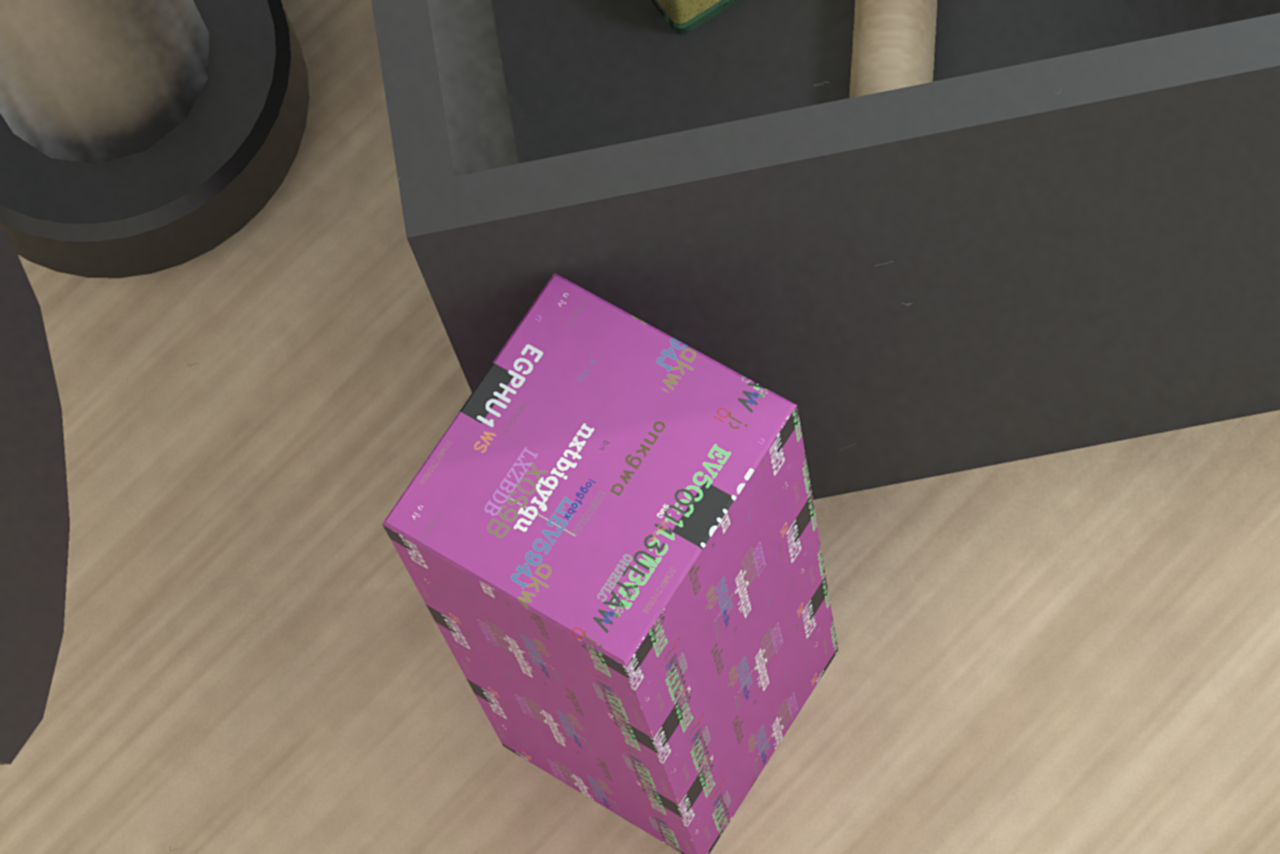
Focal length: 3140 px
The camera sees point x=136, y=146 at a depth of 0.956 m.
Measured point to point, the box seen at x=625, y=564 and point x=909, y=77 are 0.271 m apart.
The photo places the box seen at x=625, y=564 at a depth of 0.727 m.
